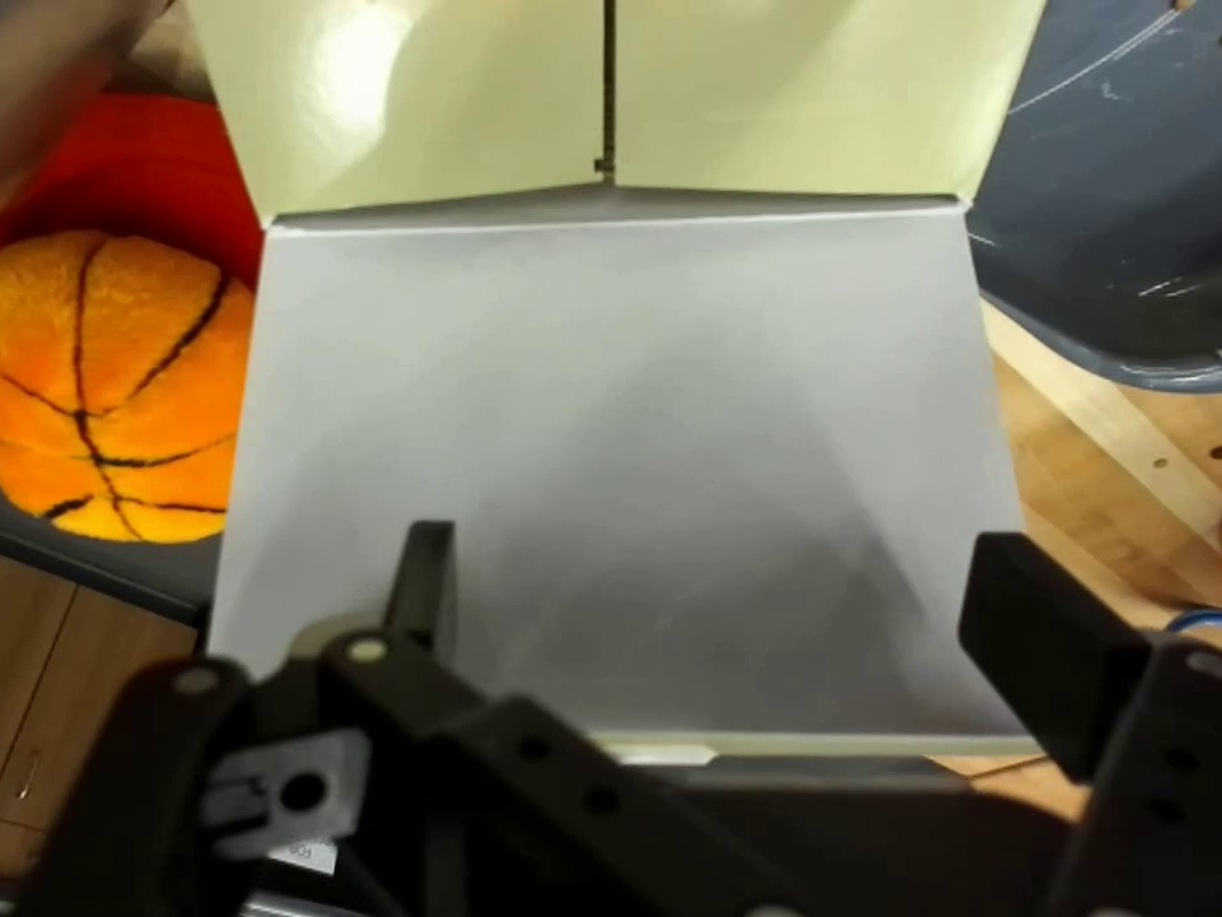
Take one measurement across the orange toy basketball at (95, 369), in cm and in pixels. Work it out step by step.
Physical span: about 12.3 cm
Opposite edges: (72, 531), (114, 237)
Span in pixels = sqrt((114 - 72)^2 + (531 - 237)^2) = 297 px
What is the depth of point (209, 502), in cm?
39.3
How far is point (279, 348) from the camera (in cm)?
19.4
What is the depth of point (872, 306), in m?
0.19
